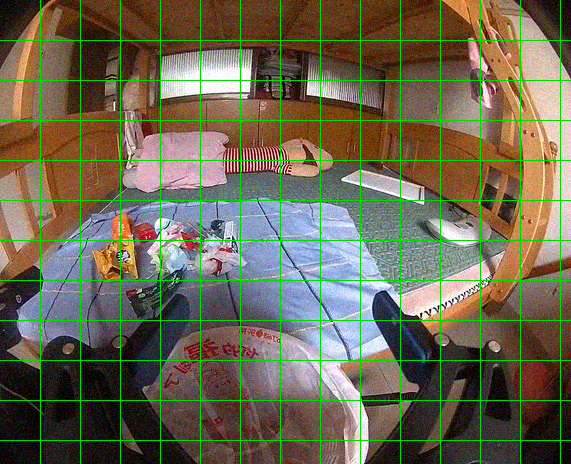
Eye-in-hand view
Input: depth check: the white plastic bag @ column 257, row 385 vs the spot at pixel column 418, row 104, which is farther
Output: The spot at pixel column 418, row 104.
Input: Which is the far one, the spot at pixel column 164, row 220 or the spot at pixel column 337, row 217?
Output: The spot at pixel column 337, row 217.
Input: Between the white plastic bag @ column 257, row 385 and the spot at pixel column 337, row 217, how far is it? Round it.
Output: 24 inches.
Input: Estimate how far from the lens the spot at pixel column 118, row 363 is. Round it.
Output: 2 inches.
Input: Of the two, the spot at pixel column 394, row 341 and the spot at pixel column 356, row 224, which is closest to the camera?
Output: The spot at pixel column 394, row 341.
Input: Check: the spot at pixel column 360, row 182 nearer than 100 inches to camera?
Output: Yes.
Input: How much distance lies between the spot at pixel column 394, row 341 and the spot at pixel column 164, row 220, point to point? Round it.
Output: 26 inches.
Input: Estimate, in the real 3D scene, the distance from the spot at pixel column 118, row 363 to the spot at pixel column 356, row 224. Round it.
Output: 30 inches.
